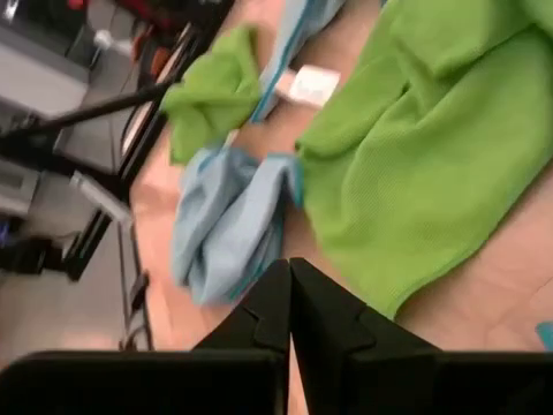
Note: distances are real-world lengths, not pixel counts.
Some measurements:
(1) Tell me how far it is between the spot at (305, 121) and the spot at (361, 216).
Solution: I'd say 14.9 cm.
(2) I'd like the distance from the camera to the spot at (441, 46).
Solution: 23.2 cm.
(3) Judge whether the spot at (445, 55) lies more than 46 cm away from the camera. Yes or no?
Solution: No
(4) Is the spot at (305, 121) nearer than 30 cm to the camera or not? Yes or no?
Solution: No
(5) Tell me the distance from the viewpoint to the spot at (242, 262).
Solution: 33.8 cm from the camera.
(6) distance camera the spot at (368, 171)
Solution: The camera is 27.8 cm from the spot at (368, 171).
